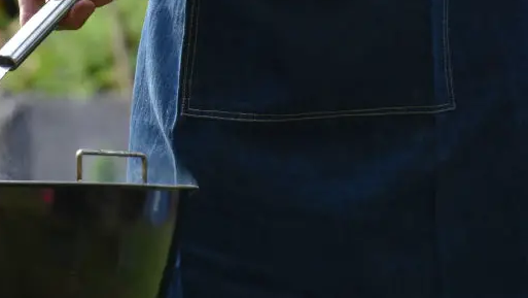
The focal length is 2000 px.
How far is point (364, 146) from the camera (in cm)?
208.7
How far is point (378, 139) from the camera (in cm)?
208.6
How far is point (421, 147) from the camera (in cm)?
207.7
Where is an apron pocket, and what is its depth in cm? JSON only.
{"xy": [318, 28], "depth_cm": 208.8}
